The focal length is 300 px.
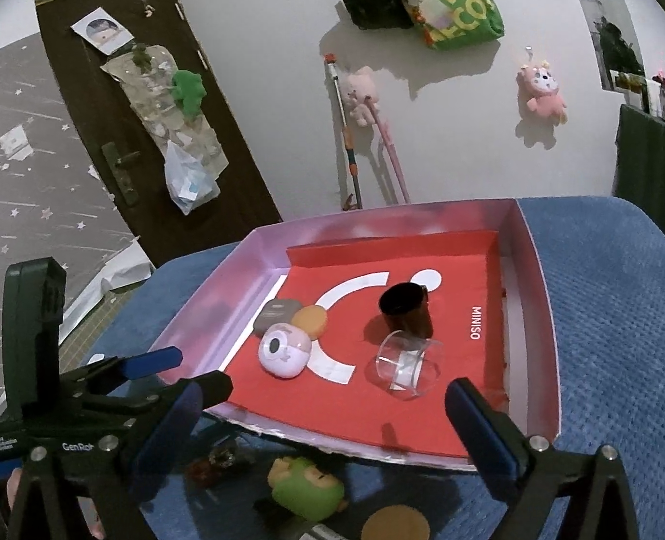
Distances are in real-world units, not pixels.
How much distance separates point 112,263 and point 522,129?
1.61 metres

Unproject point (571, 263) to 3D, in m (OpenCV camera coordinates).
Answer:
(0.247, -0.013, 0.232)

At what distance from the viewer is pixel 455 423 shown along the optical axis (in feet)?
0.30

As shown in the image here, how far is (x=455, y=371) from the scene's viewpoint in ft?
0.64

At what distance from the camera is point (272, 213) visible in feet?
5.41

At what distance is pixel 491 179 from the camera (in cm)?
115.0

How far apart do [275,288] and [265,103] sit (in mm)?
1264

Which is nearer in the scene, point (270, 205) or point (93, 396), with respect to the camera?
point (93, 396)

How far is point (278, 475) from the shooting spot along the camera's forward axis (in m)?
0.14

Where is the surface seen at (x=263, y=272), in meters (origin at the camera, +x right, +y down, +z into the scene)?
(-0.094, 0.003, 0.398)

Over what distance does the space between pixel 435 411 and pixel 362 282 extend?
6.76 inches

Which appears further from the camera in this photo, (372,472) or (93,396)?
(372,472)

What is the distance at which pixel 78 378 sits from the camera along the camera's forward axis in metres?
0.14

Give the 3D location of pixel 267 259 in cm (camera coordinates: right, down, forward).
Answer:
(-8.9, -1.6, 40.2)

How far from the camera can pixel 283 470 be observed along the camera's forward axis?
0.15m

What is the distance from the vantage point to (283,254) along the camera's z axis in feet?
1.29

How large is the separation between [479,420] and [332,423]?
146 mm

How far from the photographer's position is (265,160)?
4.930ft

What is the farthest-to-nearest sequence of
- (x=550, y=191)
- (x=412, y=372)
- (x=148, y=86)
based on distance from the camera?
1. (x=550, y=191)
2. (x=148, y=86)
3. (x=412, y=372)

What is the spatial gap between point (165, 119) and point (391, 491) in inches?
52.07

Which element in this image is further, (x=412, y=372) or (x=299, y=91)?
(x=299, y=91)

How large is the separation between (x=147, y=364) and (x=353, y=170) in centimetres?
116.3

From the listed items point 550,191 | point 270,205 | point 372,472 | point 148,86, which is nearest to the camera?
point 372,472
